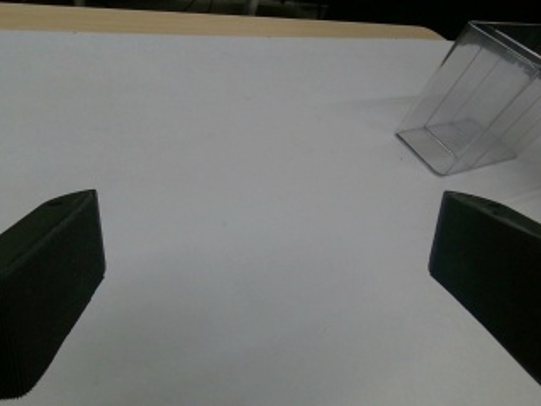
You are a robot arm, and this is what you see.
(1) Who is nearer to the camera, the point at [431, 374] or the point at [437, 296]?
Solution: The point at [431, 374] is nearer.
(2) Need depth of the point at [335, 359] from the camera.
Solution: It's about 182 mm away.
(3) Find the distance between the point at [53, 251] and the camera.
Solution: I'd say 69 mm.
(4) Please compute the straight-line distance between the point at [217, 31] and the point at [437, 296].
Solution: Roughly 366 mm.
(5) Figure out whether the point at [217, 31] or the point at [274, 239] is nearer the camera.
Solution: The point at [274, 239], it seems.
